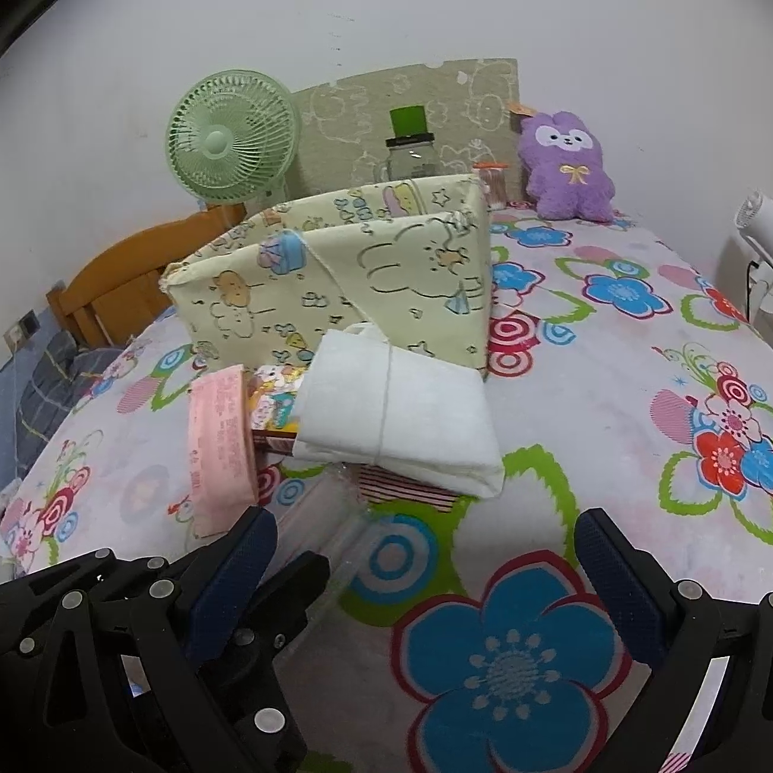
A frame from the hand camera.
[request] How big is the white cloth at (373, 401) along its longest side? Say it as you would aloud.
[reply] three inches
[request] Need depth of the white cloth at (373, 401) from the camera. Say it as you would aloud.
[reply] six inches
